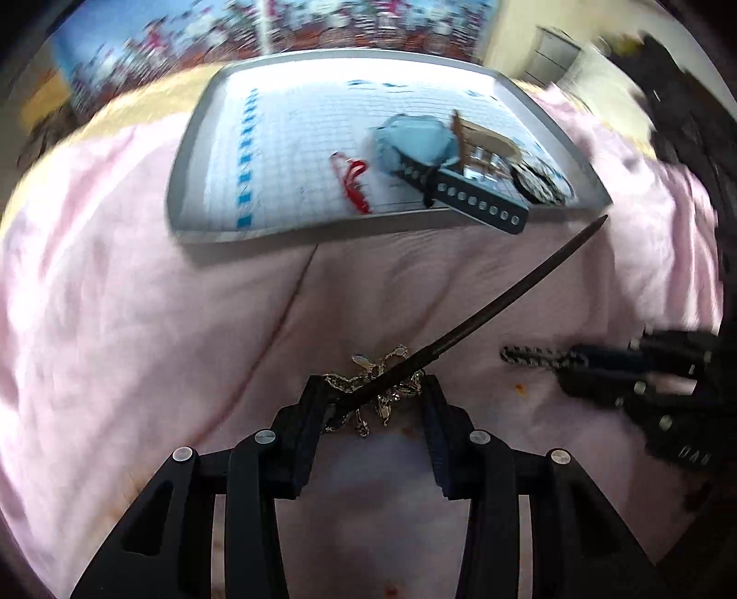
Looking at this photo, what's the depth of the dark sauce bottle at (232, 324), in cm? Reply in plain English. No dark sauce bottle in view, so I can't say.
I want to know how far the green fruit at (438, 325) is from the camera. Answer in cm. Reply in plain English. I can't find the green fruit in this picture.
Find a hairpin. Give the pixel, then the depth in cm. (477, 320), 11.8 centimetres
